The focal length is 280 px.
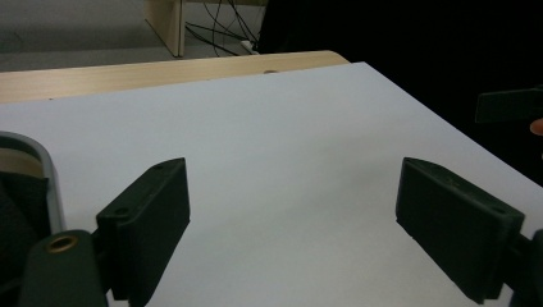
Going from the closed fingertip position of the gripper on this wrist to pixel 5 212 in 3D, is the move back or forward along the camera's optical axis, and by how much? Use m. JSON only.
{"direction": "forward", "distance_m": 0.026}

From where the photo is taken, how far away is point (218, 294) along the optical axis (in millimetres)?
225

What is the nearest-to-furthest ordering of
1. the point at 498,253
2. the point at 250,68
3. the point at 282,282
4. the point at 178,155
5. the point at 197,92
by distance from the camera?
the point at 498,253 → the point at 282,282 → the point at 178,155 → the point at 197,92 → the point at 250,68

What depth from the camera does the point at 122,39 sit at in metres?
1.739

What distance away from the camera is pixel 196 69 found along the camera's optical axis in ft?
1.598

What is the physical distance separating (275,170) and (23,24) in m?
2.017

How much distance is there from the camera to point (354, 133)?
0.442 m

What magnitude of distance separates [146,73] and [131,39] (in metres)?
1.616

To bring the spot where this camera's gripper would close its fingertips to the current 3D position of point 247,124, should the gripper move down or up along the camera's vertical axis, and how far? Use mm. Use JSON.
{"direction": "up", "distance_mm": 48}

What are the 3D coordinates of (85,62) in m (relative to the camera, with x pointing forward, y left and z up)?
(1.482, 1.002, 0.494)

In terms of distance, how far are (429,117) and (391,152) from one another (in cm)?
19.0

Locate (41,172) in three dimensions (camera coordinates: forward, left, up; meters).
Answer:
(0.178, 0.148, -0.012)

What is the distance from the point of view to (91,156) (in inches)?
11.18

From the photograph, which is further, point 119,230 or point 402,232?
point 402,232

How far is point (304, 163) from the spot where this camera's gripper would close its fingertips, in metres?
0.252

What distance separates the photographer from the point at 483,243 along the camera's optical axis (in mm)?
63

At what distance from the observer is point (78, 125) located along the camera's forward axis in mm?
308

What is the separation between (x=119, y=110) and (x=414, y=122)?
48.9 centimetres

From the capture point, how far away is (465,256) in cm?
6.9

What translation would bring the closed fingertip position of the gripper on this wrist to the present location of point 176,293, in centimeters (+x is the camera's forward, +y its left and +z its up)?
(10.4, 8.5, -10.3)

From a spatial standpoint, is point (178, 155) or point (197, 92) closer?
point (178, 155)

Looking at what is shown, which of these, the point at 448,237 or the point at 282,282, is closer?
the point at 448,237

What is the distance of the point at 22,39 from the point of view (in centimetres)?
147.2

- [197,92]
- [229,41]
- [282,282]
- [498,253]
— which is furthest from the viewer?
[229,41]

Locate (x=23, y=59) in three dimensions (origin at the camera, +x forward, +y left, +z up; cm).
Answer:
(136.3, 122.4, 46.6)

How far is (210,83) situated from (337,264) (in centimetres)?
31.4

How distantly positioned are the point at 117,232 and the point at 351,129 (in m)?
0.422
